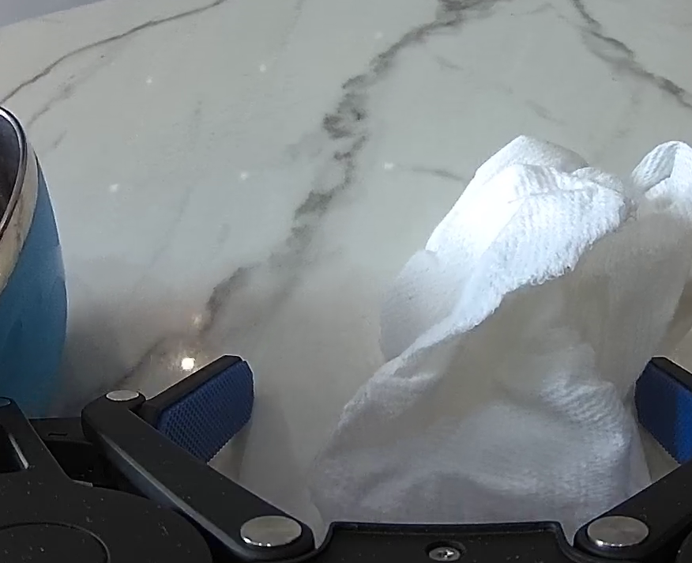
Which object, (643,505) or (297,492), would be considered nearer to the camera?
(643,505)

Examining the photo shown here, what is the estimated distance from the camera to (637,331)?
0.120 m

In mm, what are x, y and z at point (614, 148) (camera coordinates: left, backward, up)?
(-108, -218, 53)

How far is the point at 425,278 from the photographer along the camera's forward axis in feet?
0.471

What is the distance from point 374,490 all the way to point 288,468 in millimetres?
38

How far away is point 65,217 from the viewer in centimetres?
22.6

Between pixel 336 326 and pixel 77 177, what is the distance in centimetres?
14.7

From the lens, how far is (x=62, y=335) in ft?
0.456

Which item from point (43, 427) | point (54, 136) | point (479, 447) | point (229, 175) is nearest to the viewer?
point (43, 427)

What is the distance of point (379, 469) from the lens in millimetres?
117

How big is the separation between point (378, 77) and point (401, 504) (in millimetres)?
209

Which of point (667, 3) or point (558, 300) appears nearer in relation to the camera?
point (558, 300)

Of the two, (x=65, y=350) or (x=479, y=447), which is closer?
(x=479, y=447)

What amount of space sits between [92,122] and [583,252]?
0.839ft

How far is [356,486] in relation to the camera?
4.59 inches

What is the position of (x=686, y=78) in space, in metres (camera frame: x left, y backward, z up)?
(-0.170, -0.250, 0.101)

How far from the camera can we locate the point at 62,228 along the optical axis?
0.221m

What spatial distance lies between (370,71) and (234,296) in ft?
0.472

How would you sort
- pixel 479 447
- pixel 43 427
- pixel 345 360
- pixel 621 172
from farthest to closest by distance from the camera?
pixel 621 172, pixel 345 360, pixel 479 447, pixel 43 427

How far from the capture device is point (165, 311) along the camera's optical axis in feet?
0.617

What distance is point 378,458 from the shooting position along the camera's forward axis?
0.117 metres

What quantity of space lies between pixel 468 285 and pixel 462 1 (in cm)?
27.0

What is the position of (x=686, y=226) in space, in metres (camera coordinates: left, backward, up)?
(-0.075, -0.115, 0.011)
